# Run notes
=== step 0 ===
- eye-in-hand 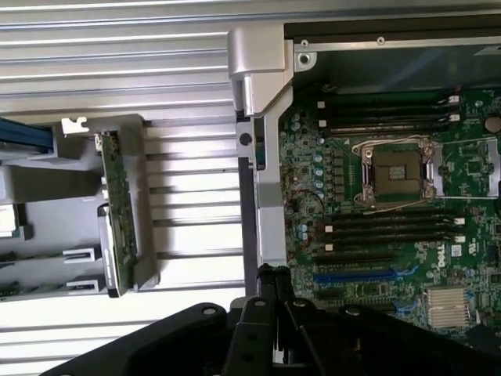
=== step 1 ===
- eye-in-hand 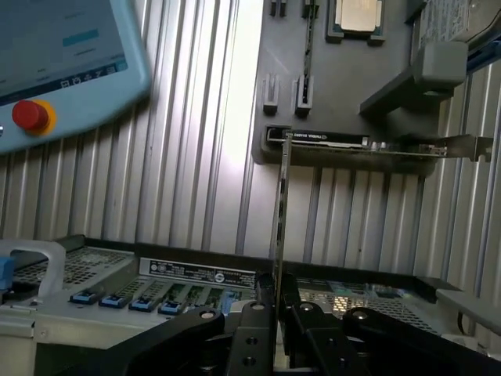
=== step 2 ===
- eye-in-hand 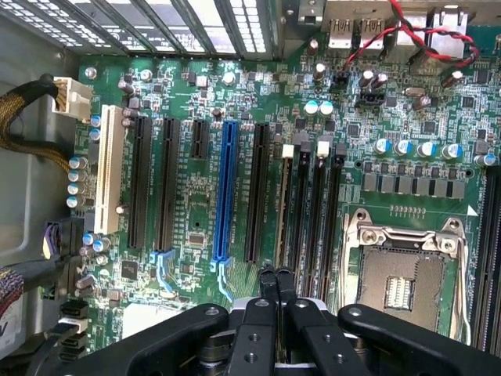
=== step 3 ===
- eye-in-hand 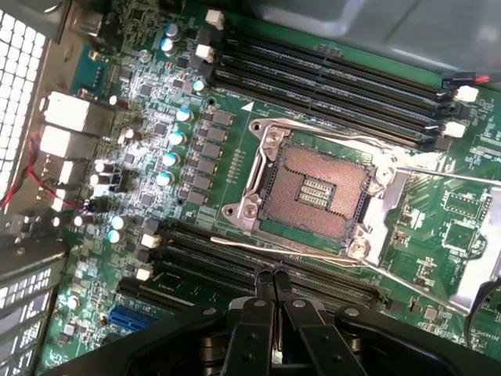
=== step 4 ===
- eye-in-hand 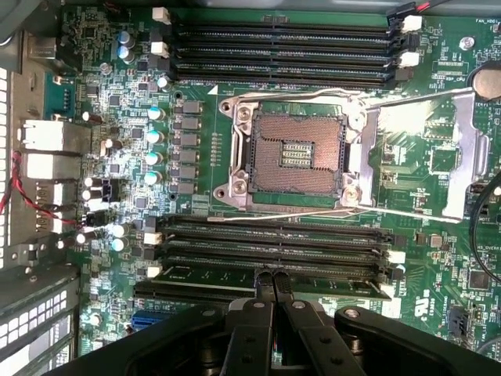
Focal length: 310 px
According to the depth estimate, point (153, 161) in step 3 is 8 in from the camera.
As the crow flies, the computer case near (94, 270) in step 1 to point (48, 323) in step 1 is 3 in.
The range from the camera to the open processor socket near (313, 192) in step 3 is 8 in.
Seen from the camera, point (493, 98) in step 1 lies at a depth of 14 in.
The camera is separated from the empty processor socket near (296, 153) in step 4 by 8 in.
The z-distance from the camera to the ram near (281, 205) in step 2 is 8 in.
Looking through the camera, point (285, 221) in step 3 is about 8 in away.
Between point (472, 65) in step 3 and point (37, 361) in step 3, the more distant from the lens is point (37, 361) in step 3.
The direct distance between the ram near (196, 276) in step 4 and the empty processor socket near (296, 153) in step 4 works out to 4 in.
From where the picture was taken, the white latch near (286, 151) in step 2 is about 7 in away.
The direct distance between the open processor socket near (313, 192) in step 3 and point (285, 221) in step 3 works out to 1 in.
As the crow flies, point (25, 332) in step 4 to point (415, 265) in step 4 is 9 in.
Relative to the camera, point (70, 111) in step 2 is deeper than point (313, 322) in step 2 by 4 in.
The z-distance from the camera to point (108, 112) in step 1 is 13 in.
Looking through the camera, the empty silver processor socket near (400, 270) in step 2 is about 8 in away.
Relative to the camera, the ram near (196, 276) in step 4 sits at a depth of 7 in.
